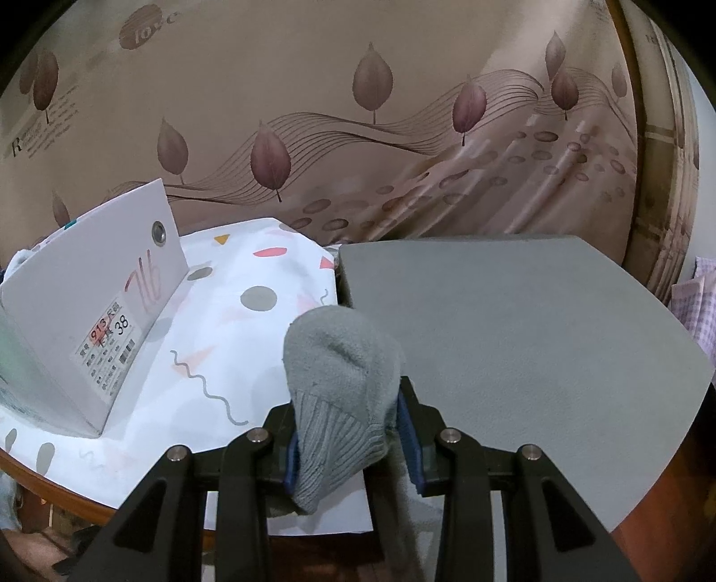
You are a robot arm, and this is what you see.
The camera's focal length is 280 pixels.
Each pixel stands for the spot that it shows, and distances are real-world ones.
Question: Any idea how far the point at (304, 270) is from the point at (548, 118)? Reply in plain English.
Answer: Going straight from the point at (304, 270) to the point at (548, 118) covers 46.8 centimetres.

Question: dist the point at (409, 319) to the point at (539, 363)? Reply in plain English.
Answer: Taking depth into account, the point at (409, 319) and the point at (539, 363) are 12.1 centimetres apart.

Question: Work out how far the point at (298, 270) is from the camera's viewpoint. Reply in plain English.
Answer: From the viewpoint of this photo, the point at (298, 270) is 27.6 centimetres away.

Question: I'd like the distance from the camera to the point at (548, 118). Reply in plain English.
Answer: The distance from the camera to the point at (548, 118) is 28.7 centimetres.

Question: Distance of the point at (539, 439) from the lens? Reply in plain English.
Answer: The point at (539, 439) sits 13.4 centimetres from the camera.

Question: Report the depth value at the point at (409, 319). Reply in plain English.
Answer: In this image, the depth of the point at (409, 319) is roughly 23.8 centimetres.

Question: Is the separation between the point at (540, 363) and the camera under 9 centimetres? Reply YES or NO.
Answer: NO.

Question: Tell me how far it is between the point at (539, 439) and the point at (540, 363). Reply in plain English.
Answer: The point at (539, 439) and the point at (540, 363) sit about 7.2 centimetres from each other.

